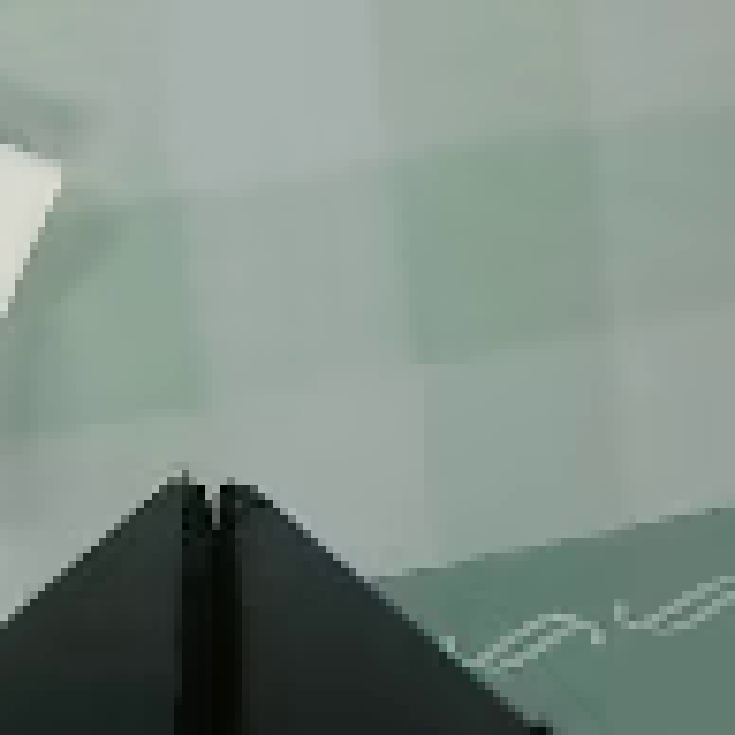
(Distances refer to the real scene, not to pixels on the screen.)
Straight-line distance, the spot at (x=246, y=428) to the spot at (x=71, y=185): 5.5 cm.
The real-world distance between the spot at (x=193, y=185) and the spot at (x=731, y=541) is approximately 12.7 cm.
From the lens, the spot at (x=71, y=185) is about 31.7 cm away.
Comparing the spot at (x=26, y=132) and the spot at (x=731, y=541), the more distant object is the spot at (x=731, y=541).
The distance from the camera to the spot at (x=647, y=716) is 36.4 cm.
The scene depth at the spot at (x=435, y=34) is 32.8 cm.
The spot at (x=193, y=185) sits 32.2 cm from the camera.
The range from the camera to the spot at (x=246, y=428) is 33.3 cm.
